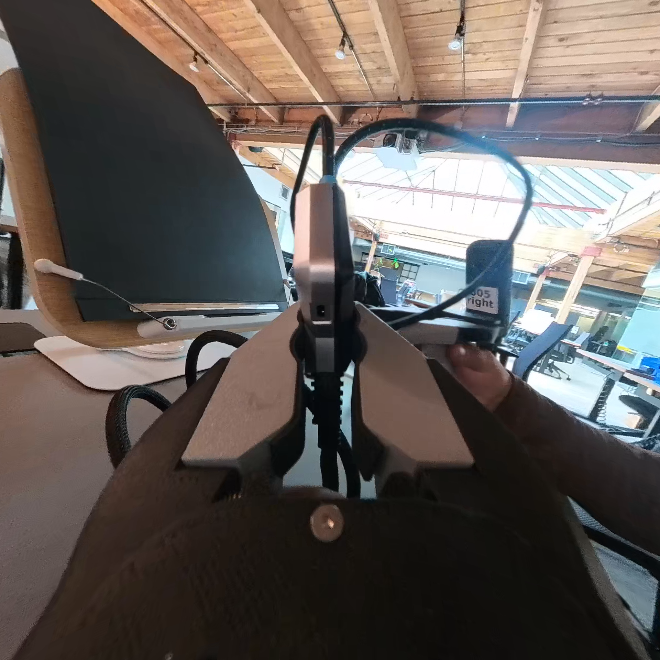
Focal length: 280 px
distance camera to pixel (x=215, y=575)	4.4 cm
depth of pixel (x=572, y=13)	230.9 cm
nearest pick (pixel (x=449, y=621), pixel (x=152, y=356))	pixel (x=449, y=621)
pixel (x=235, y=276) z-depth	36.3 cm
sensor-to-pixel (x=653, y=293) distance	489.7 cm
pixel (x=607, y=194) z-depth	449.6 cm
